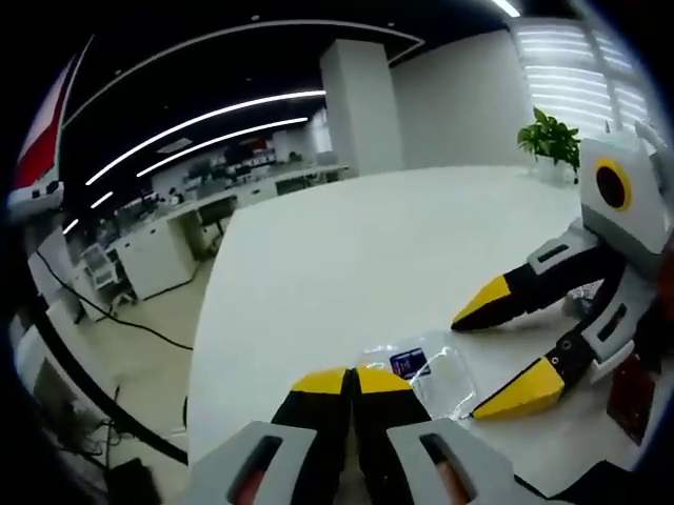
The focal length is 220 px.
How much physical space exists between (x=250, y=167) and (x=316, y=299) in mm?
5037

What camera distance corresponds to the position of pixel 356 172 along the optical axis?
2.505m

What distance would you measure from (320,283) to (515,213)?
1.232 feet

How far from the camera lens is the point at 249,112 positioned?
371.7 cm

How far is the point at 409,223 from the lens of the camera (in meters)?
0.326

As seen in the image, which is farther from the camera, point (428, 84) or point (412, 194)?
point (428, 84)

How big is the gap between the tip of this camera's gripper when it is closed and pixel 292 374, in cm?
3.6

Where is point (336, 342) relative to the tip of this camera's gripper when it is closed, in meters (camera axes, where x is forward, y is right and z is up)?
(0.021, -0.005, -0.001)

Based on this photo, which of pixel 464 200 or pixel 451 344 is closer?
pixel 451 344

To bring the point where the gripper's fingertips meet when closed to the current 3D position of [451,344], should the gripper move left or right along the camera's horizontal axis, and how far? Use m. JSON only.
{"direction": "right", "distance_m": 0.069}

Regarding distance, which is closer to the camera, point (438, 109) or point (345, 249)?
point (345, 249)

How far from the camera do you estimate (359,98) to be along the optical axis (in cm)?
206.0

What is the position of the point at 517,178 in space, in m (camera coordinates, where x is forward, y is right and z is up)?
(0.707, 0.743, 0.385)

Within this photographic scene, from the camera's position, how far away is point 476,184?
0.573 meters

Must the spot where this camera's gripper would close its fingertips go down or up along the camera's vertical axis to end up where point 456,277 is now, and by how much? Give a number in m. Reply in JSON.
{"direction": "up", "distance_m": 0.040}

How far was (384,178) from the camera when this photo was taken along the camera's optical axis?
0.835 meters

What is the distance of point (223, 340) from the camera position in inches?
6.13

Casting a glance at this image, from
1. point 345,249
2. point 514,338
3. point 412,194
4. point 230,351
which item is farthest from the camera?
point 412,194

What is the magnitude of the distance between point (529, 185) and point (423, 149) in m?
2.761

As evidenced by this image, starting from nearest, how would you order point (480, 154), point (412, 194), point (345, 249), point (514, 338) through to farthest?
1. point (514, 338)
2. point (345, 249)
3. point (412, 194)
4. point (480, 154)

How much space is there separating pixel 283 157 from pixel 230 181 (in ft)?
4.479

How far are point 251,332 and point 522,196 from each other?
0.647 metres

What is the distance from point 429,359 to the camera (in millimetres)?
121

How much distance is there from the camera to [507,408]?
6.9 cm

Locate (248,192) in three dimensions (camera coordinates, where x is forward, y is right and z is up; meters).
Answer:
(1.870, -0.933, 0.700)

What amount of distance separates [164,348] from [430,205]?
1782 millimetres

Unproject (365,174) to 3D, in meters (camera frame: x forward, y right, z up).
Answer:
(2.498, 0.222, 1.101)
